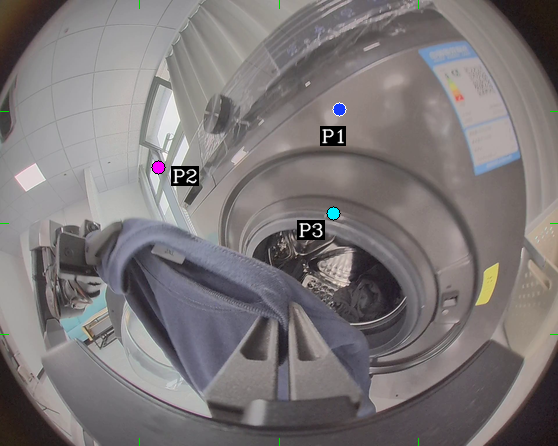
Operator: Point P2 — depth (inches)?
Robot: 75.3 inches.
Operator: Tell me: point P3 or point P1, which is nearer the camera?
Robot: Point P1.
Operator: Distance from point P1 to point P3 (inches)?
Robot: 4.1 inches.
